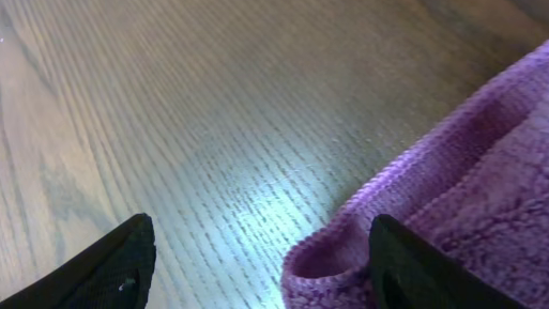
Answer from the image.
(1) How should the jaws travel relative to themselves to get to the purple cloth strip at <492, 187>? Roughly is fine.
Solution: 7 centimeters to the right / 1 centimeter up / 1 centimeter forward
